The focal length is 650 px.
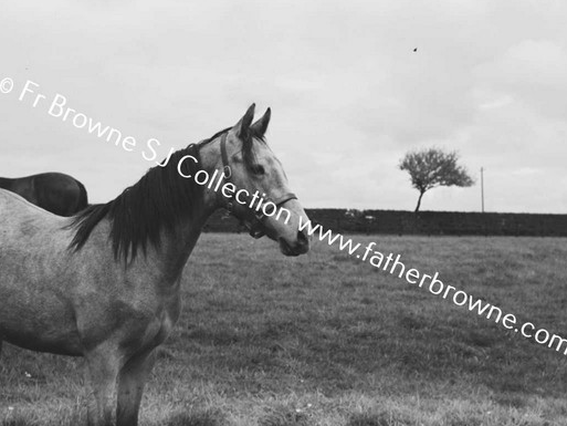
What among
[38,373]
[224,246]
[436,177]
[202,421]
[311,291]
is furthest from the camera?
[436,177]

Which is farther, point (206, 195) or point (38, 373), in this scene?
point (38, 373)

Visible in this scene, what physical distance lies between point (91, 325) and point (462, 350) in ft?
27.1

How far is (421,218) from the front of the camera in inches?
1366

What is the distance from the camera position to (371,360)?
10.1 m

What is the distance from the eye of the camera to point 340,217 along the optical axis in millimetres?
32426

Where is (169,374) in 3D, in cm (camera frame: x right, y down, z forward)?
(-154, 218, 874)

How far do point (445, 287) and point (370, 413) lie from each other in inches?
356

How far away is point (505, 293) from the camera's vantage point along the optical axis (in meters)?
14.2

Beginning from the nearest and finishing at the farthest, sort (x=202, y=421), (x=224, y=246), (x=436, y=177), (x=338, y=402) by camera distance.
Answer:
(x=202, y=421) < (x=338, y=402) < (x=224, y=246) < (x=436, y=177)

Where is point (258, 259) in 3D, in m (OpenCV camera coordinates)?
(-0.64, 1.18, 16.38)

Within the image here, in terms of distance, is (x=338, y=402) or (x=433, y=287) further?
(x=433, y=287)

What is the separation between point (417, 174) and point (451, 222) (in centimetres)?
2944

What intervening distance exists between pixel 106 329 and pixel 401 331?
8343mm

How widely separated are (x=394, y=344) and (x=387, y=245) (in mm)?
10655

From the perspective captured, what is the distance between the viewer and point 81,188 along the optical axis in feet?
36.7

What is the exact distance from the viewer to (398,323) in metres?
11.7

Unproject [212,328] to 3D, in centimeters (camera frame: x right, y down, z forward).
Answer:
(-119, 194, 1091)

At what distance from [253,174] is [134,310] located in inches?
41.7

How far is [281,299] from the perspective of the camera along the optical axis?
1288 centimetres

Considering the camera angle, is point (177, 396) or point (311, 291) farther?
point (311, 291)

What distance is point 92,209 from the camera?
4.36 meters

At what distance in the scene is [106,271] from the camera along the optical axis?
12.8 feet
